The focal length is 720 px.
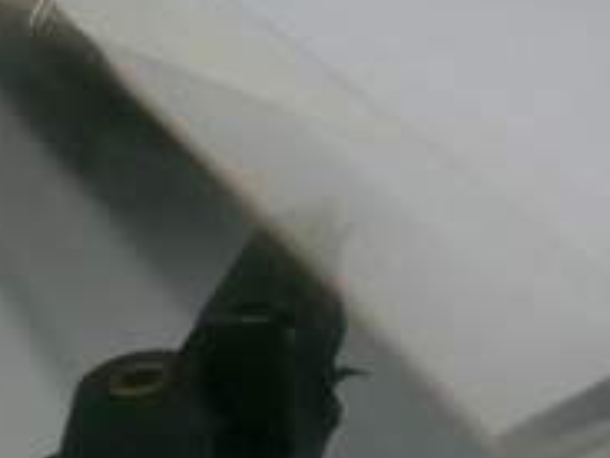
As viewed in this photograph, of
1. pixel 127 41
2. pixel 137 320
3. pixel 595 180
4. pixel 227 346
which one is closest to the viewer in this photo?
pixel 227 346

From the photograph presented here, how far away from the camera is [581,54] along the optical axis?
26.0 cm

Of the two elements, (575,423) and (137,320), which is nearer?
(575,423)

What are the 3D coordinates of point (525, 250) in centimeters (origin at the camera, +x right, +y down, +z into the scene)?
(6.1, 0.6, 19.4)

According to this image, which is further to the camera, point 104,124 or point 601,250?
point 104,124

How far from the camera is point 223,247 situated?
203 mm

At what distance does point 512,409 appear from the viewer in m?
0.161

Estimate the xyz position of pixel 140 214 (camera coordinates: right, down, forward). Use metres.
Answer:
(-0.045, -0.004, 0.214)

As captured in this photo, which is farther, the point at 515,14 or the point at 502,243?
the point at 515,14

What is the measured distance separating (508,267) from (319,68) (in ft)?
0.360

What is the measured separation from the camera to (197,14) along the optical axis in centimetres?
29.0

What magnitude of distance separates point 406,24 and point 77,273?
0.156m

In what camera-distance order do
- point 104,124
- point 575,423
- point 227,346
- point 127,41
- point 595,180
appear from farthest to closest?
point 127,41 → point 104,124 → point 595,180 → point 575,423 → point 227,346

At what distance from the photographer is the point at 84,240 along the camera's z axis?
0.208 meters

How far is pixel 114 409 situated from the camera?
7.0cm

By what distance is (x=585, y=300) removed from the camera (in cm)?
18.1

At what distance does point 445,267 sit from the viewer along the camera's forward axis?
19.2 cm

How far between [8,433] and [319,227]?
0.091 meters

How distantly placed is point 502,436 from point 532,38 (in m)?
0.171

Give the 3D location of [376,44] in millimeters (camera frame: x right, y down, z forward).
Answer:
(27, -69, 270)

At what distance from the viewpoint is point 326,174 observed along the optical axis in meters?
0.221

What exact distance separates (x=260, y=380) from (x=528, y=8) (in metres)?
0.254

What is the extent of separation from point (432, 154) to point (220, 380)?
161 mm
